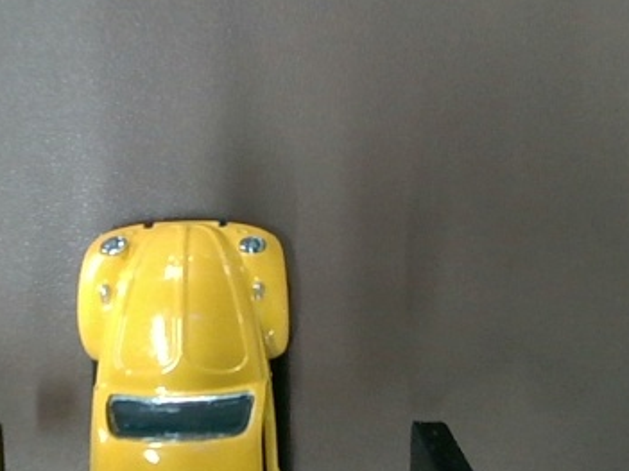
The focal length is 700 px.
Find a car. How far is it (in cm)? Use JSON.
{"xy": [185, 419], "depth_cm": 13.8}
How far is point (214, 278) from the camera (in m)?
0.147
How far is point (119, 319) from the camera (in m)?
0.146
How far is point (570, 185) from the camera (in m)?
0.175
